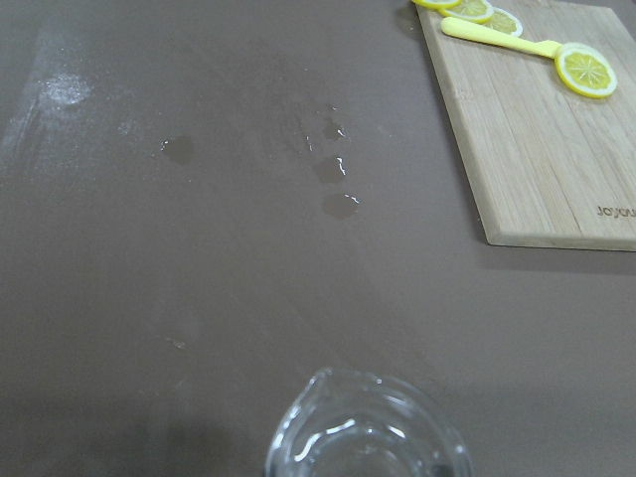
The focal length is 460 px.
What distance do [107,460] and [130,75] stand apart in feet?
0.924

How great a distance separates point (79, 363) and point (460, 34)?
0.416 m

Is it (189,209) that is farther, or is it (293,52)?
(293,52)

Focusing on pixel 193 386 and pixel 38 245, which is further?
pixel 38 245

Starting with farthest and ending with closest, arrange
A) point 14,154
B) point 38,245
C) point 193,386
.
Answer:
point 14,154, point 38,245, point 193,386

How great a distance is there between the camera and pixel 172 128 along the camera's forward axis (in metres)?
0.339

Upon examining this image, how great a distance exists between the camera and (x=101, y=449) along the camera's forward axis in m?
0.218

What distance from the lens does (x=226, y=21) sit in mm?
425

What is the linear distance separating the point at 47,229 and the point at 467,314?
264mm

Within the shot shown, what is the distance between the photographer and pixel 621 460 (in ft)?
0.836

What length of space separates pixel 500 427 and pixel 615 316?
125 millimetres

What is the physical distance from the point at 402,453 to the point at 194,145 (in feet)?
0.797

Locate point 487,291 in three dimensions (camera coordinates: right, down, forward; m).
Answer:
(0.111, 0.036, 0.304)

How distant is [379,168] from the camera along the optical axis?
351mm

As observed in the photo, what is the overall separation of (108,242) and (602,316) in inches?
12.71

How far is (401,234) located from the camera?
0.319 m

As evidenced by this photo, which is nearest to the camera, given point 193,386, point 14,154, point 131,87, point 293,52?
point 193,386

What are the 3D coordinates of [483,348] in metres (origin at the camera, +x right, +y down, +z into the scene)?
(0.100, 0.068, 0.280)

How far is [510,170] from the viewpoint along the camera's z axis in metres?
0.349

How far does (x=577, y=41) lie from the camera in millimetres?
476

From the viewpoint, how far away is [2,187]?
0.288 m

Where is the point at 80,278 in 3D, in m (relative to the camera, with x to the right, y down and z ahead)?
(-0.136, 0.024, 0.263)

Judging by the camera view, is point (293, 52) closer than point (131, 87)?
No
